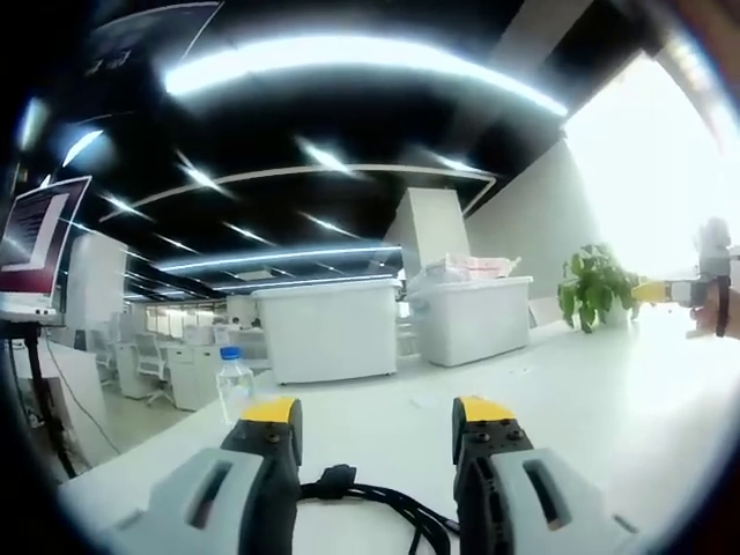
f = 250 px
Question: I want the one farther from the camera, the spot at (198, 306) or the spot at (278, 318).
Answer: the spot at (198, 306)

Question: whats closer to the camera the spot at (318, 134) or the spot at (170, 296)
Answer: the spot at (318, 134)

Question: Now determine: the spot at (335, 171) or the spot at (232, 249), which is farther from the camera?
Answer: the spot at (232, 249)

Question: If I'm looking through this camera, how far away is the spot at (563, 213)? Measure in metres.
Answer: approximately 2.13 metres

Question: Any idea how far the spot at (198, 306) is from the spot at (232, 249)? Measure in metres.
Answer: approximately 1.95 metres

